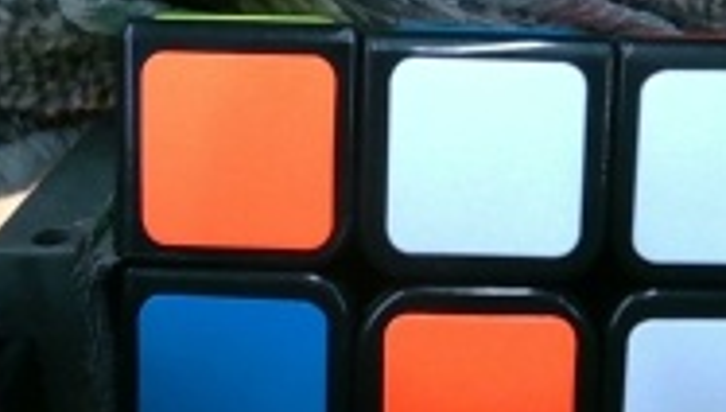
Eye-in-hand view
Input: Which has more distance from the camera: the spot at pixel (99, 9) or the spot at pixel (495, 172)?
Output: the spot at pixel (99, 9)
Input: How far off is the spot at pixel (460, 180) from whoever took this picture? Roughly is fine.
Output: ~74 millimeters
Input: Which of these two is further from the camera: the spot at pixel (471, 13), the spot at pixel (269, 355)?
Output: the spot at pixel (471, 13)
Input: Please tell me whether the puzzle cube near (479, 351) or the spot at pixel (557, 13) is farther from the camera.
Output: the spot at pixel (557, 13)
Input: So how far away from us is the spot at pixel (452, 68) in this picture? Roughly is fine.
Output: ~73 millimeters
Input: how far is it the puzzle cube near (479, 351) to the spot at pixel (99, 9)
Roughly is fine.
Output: ~57 millimeters
